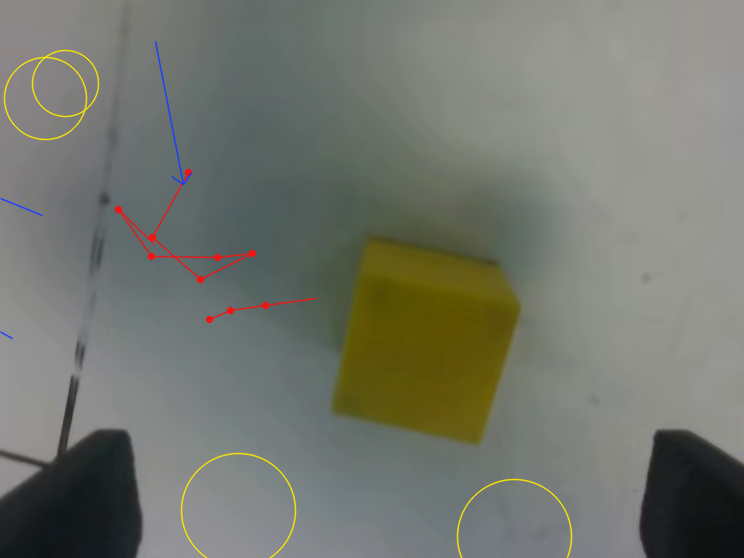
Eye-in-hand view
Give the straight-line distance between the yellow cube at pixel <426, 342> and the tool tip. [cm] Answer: 3.1 cm
